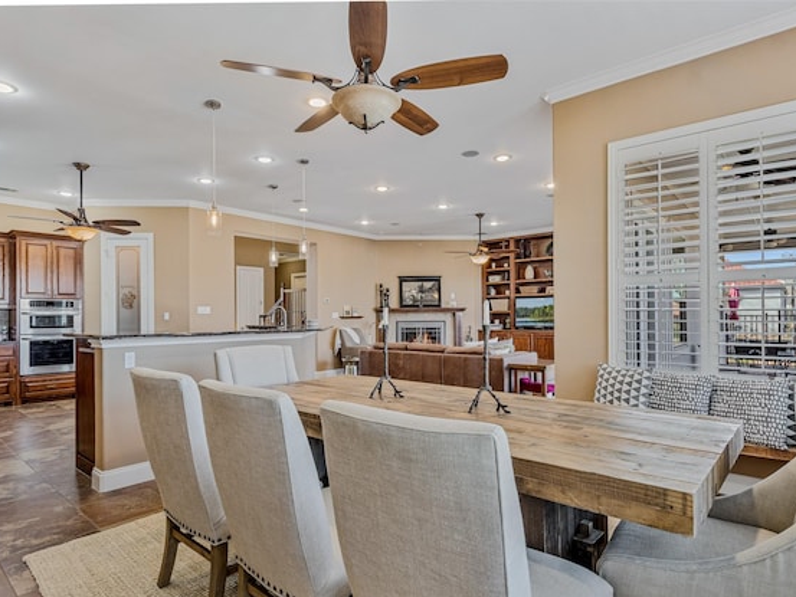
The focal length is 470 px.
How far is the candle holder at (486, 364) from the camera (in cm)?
197.1
